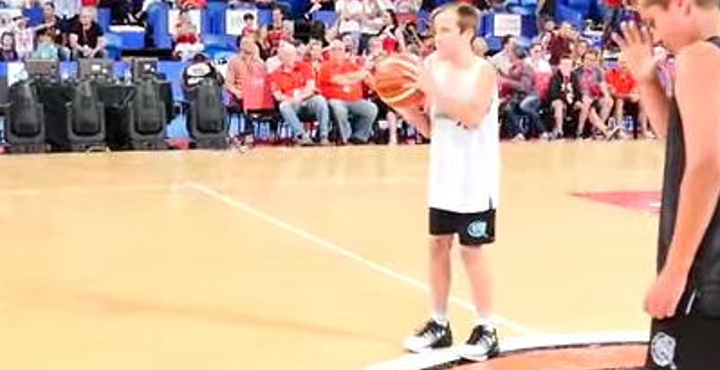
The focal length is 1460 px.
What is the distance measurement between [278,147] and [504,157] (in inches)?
103

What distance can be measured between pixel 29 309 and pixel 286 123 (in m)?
9.54

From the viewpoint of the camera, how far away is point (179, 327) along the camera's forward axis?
672 centimetres

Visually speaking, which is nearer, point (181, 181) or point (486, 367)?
point (486, 367)

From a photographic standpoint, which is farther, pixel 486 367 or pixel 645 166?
pixel 645 166

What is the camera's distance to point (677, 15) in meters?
3.35

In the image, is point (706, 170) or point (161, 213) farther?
point (161, 213)

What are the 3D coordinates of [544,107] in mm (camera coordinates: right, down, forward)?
(2133, -900, 17132)

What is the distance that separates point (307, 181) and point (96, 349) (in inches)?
245

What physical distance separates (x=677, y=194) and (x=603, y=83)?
1393 centimetres

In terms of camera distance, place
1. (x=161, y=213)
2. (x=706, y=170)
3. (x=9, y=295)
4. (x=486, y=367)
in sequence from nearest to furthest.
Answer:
(x=706, y=170) → (x=486, y=367) → (x=9, y=295) → (x=161, y=213)

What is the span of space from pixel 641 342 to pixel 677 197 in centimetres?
314

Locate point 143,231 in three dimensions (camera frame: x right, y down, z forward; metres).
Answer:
(-1.45, 0.31, 9.66)

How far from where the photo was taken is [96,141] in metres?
15.0

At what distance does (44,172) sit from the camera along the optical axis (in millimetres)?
12956

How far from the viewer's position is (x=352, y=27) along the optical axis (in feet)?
59.9

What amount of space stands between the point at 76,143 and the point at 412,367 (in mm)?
9560

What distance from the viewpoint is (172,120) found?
16593 millimetres

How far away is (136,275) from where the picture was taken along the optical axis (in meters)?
8.05

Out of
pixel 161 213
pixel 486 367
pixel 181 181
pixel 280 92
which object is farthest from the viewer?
pixel 280 92

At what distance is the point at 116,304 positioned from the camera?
23.8ft

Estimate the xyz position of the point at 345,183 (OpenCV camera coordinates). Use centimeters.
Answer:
(-12, -1, 1230)

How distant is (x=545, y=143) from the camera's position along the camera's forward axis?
16254 millimetres
